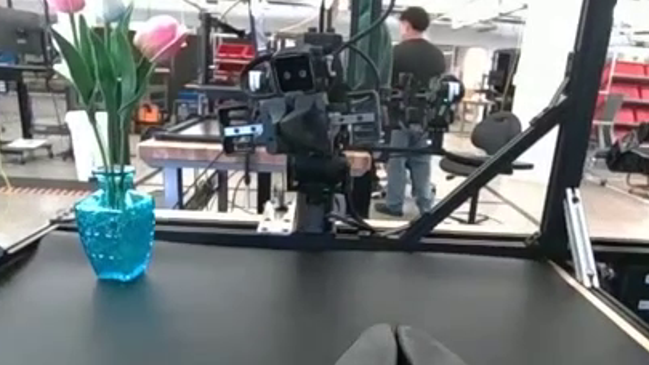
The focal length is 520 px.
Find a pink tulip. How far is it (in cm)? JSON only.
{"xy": [161, 39], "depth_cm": 48.4}
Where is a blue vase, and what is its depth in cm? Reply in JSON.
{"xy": [117, 208], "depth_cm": 58.5}
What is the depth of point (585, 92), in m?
0.71
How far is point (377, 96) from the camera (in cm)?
57.7
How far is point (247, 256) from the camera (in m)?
0.72
